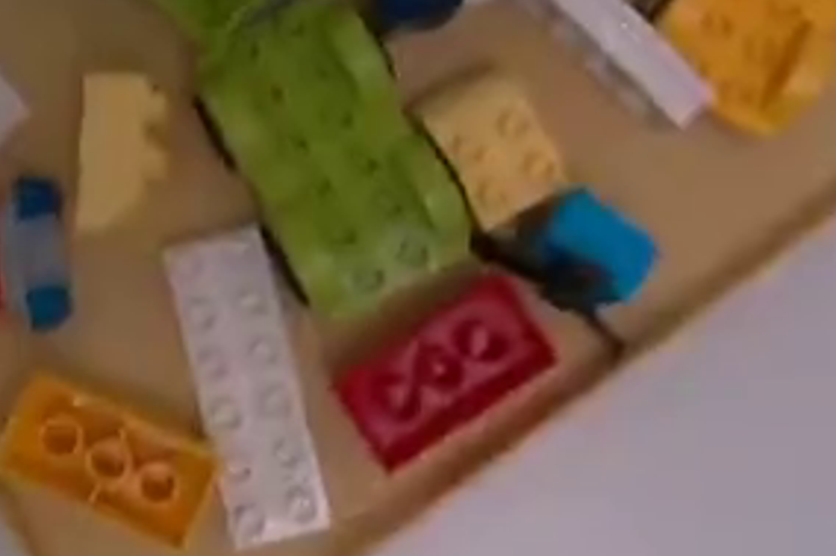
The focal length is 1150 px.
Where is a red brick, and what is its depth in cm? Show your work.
Position in the image: (443, 369)
Endpoints: (358, 428), (532, 312)
Span in the image = √((532 - 358)² + (428 - 312)²) = 209 px
Real span ≈ 6.4 cm
Depth = focal length · real span / span in the image = 1150 · 6.4 / 209 = 35.2 cm
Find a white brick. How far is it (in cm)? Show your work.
Position in the image: (248, 386)
Endpoints: (212, 235), (286, 538)
Span in the image = √((286 - 212)² + (538 - 235)²) = 312 px
Real span ≈ 9.7 cm
Depth = focal length · real span / span in the image = 1150 · 9.7 / 312 = 35.8 cm
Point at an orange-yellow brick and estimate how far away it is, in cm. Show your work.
Position in the image: (104, 463)
Endpoints: (10, 416), (208, 500)
Span in the image = √((208 - 10)² + (500 - 416)²) = 215 px
Real span ≈ 6.5 cm
Depth = focal length · real span / span in the image = 1150 · 6.5 / 215 = 34.8 cm
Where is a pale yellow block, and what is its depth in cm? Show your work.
Position in the image: (493, 148)
Endpoints: (462, 84), (531, 203)
Span in the image = √((531 - 462)² + (203 - 84)²) = 138 px
Real span ≈ 4.4 cm
Depth = focal length · real span / span in the image = 1150 · 4.4 / 138 = 36.7 cm
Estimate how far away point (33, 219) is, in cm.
36.2
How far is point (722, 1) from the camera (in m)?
0.37
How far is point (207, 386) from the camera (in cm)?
36.1
